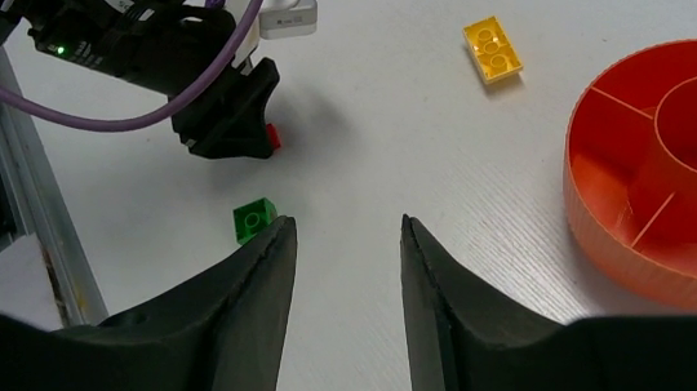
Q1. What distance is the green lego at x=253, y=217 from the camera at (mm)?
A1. around 432 millimetres

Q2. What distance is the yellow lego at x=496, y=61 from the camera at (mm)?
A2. around 431 millimetres

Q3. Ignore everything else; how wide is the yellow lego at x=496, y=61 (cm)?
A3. around 3.2 centimetres

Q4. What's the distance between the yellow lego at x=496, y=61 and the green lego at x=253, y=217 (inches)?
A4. around 9.7 inches

